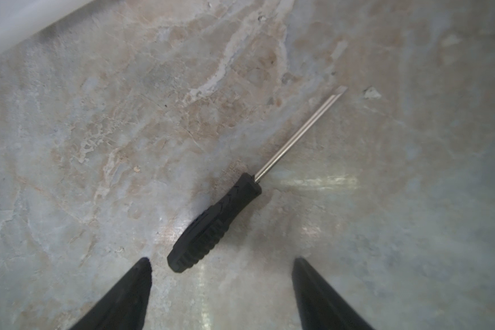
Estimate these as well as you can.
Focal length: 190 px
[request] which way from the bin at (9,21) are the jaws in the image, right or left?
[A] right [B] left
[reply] A
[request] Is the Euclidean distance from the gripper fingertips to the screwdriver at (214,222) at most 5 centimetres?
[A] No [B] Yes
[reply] B
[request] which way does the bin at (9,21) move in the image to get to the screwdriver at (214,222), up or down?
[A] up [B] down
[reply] B
